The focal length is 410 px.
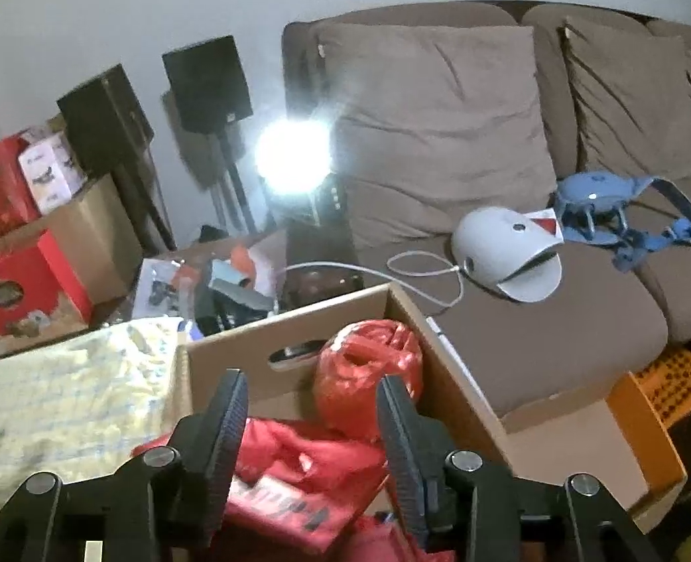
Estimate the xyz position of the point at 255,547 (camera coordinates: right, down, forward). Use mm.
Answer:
(-51, 162, 205)

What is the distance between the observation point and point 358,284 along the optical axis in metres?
0.54

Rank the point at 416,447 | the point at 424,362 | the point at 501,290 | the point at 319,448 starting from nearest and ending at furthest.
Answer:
the point at 416,447
the point at 319,448
the point at 424,362
the point at 501,290

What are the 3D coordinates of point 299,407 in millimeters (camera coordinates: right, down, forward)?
(-51, 143, 444)

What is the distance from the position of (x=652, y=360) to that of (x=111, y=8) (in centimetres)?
154.6

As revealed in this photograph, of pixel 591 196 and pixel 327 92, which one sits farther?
pixel 327 92

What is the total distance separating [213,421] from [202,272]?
0.79 metres

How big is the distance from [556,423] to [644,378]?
1.162ft

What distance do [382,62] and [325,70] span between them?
0.448ft

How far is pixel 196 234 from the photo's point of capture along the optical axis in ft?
4.09

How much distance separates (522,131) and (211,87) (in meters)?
0.75

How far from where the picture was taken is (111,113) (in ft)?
2.37

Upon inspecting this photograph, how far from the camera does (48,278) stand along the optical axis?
0.70 m

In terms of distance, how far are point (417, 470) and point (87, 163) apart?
982mm

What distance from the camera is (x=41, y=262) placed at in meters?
0.68

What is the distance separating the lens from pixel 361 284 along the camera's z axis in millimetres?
542

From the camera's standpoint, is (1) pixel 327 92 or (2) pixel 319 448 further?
(1) pixel 327 92

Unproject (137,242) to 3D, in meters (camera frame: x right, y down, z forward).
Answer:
(-0.578, -0.107, 1.031)

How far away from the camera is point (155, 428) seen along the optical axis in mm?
341

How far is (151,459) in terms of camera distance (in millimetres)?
72

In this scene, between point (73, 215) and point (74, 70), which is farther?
point (74, 70)

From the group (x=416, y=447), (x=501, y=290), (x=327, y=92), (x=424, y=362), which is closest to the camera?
(x=416, y=447)

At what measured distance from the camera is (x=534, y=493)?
0.236 feet
